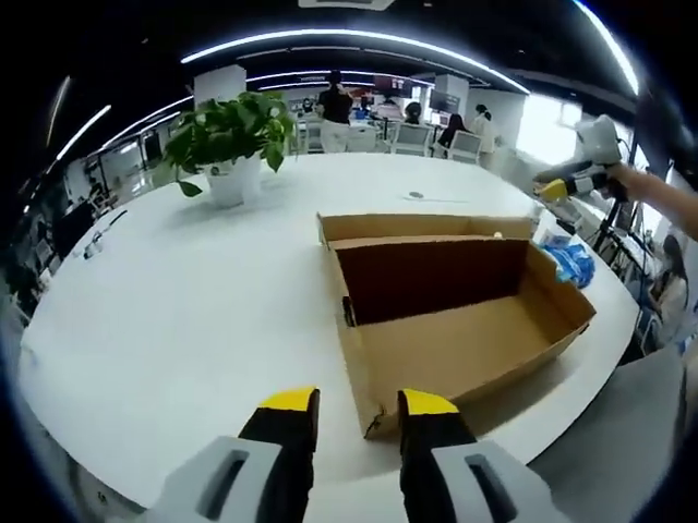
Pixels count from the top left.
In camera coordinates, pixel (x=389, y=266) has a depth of 23.7 cm.
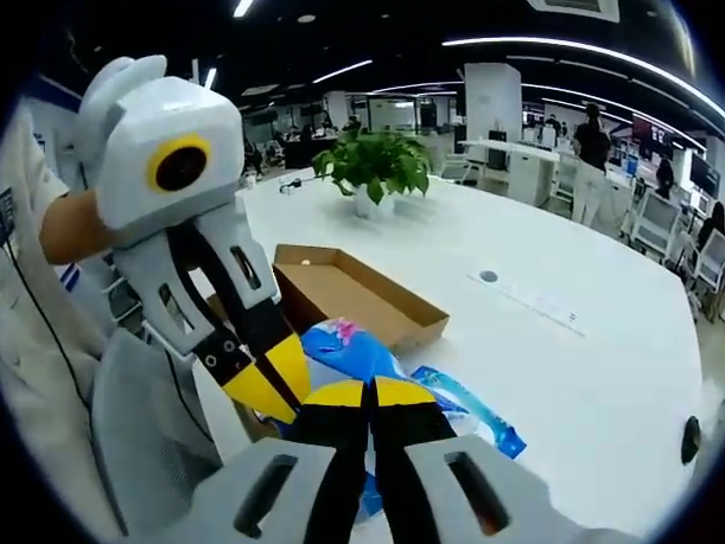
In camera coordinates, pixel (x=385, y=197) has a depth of 77.6 cm.
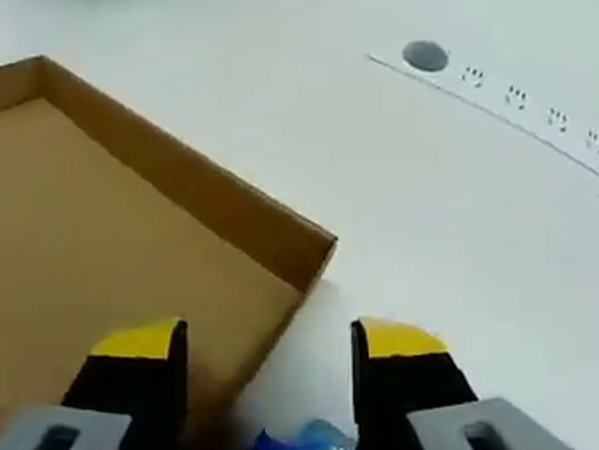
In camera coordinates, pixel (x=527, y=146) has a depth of 23.7 cm.
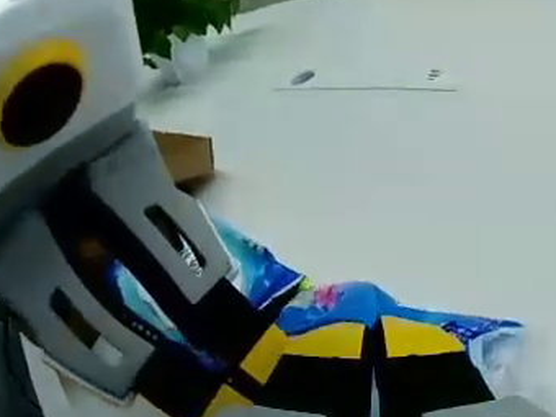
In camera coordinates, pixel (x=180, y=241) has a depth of 11.4 cm.
